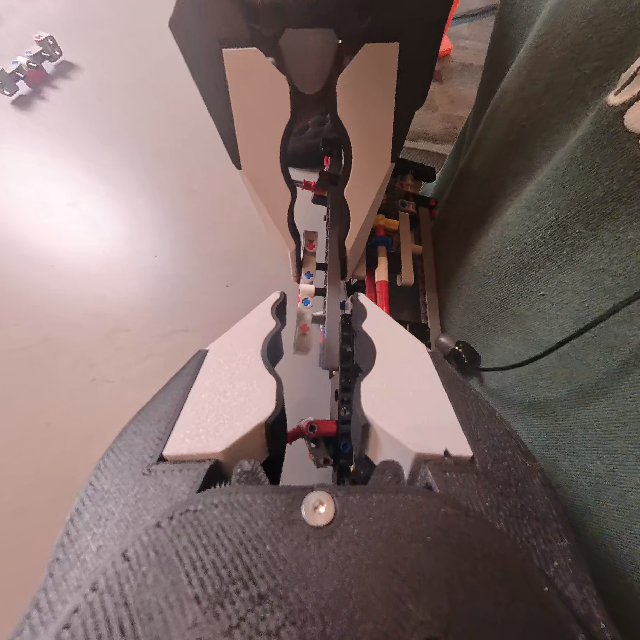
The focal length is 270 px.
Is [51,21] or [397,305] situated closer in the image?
[397,305]

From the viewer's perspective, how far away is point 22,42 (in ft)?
0.869

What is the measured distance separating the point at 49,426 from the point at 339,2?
0.250 meters

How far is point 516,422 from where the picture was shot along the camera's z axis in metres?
0.112

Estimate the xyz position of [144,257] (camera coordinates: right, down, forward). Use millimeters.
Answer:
(-132, -47, 206)

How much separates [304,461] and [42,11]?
0.503 meters

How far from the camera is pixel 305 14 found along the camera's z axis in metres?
0.102

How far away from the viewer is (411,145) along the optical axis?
1.391 metres

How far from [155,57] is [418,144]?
57.17 inches

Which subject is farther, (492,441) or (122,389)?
(122,389)

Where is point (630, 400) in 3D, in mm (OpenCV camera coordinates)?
(89, 23, 79)

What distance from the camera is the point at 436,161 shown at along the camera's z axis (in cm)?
39.2

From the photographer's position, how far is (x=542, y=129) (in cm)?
11.0

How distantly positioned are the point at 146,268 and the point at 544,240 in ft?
0.772

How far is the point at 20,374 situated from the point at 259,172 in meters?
0.191

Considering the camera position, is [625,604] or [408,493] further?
[625,604]

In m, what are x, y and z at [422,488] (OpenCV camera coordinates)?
(0.024, 0.039, 0.063)

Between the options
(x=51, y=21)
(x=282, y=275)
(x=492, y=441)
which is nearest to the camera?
(x=492, y=441)

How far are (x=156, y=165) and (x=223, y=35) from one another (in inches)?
6.81

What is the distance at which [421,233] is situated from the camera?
18.1 centimetres

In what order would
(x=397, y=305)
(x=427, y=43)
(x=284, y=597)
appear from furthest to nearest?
(x=397, y=305) → (x=427, y=43) → (x=284, y=597)

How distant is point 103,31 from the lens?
11.25 inches

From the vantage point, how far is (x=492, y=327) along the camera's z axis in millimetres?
126
